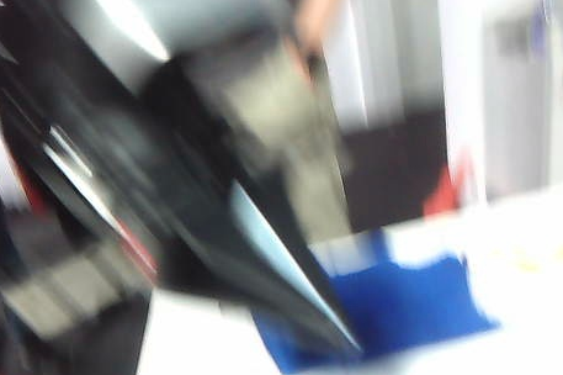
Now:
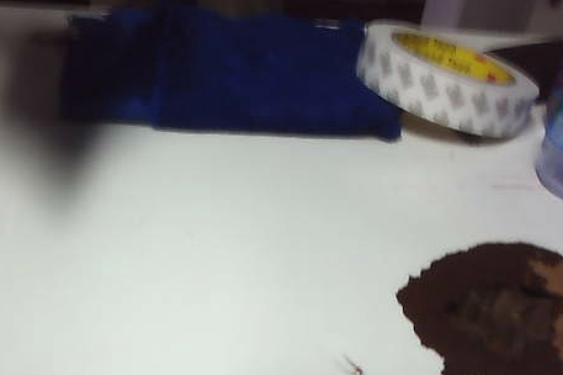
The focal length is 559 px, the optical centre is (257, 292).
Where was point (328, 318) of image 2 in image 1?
out of view
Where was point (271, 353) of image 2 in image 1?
out of view
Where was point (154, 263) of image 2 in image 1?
out of view
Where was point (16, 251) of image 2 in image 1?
out of view
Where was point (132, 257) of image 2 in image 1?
out of view
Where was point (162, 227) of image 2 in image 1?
out of view
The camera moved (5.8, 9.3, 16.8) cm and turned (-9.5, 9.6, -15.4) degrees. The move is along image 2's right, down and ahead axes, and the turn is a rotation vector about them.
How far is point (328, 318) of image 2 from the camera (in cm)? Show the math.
Same point in image 1: out of view, so can't triangulate
Depth by eye ≈ 21.6 cm
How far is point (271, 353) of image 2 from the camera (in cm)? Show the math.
Same point in image 1: out of view, so can't triangulate
Depth by eye ≈ 20.0 cm
